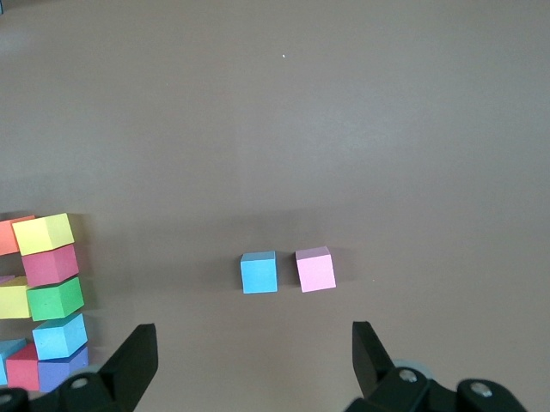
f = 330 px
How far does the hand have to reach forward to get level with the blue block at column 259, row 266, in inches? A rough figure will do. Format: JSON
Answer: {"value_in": 16}
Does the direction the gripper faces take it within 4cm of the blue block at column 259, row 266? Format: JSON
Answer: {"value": false}
